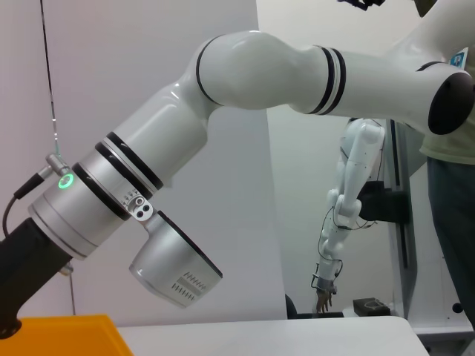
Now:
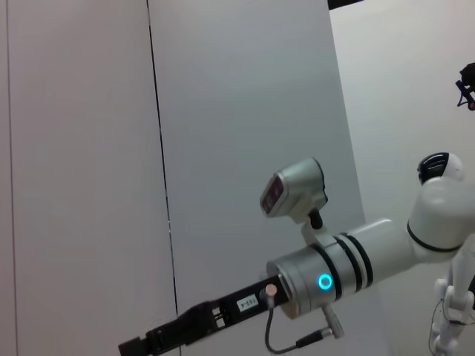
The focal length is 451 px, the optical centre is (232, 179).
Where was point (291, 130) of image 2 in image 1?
[196, 17]
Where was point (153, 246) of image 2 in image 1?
[33, 142]
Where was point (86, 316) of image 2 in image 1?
out of view
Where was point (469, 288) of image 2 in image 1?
[358, 197]
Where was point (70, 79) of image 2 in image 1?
out of view
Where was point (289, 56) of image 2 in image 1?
out of view
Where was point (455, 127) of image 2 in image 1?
[360, 43]
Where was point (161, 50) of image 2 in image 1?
out of view
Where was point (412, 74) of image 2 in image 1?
out of view
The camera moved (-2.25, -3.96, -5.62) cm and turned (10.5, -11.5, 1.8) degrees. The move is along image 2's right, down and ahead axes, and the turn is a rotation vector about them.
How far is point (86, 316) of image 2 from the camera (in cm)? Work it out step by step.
In image 1: out of view, so can't triangulate
Estimated depth ≈ 68.7 cm
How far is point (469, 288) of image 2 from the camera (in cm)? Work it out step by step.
In image 1: (358, 197)
Lens distortion: small
Corrected for the turn = (358, 197) rotated by (-10.5, 11.5, -1.8) degrees = (470, 281)
Parallax in y = 281 - 288 = -7 px, too small to triangulate
Estimated depth ≈ 179.4 cm
